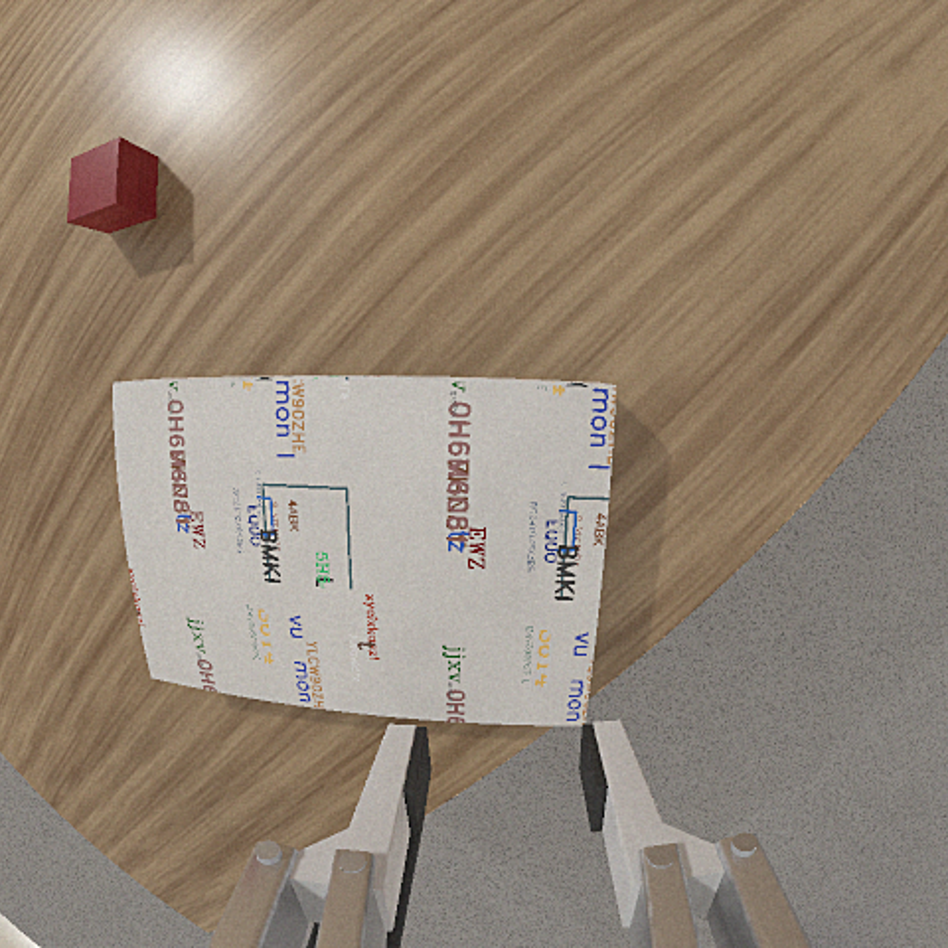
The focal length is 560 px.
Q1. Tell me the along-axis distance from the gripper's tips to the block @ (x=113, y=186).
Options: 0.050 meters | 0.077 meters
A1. 0.077 meters

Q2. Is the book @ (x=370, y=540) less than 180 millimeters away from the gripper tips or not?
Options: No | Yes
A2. Yes

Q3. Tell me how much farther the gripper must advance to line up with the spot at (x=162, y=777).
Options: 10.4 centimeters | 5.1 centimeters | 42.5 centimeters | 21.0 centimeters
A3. 10.4 centimeters

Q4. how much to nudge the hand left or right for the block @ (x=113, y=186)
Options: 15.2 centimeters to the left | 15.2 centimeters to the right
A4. 15.2 centimeters to the left

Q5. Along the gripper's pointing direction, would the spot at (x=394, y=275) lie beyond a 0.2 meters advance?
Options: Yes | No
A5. No

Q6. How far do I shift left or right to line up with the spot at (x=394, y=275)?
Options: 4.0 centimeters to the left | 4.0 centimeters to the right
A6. 4.0 centimeters to the left

